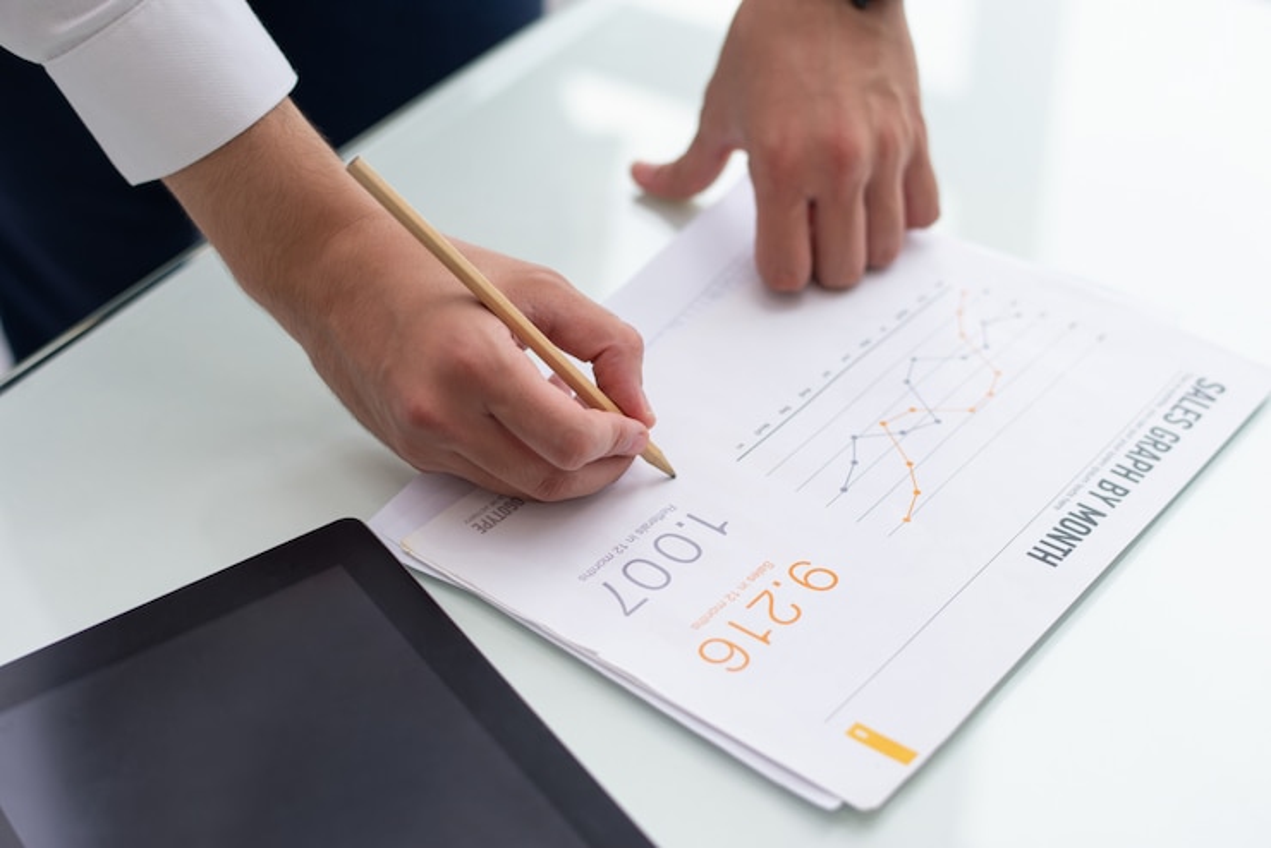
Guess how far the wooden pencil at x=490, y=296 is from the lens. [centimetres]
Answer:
64.6 cm
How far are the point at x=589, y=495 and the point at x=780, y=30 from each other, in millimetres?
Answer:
229 mm
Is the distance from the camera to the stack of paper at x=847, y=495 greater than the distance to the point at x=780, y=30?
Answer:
nope
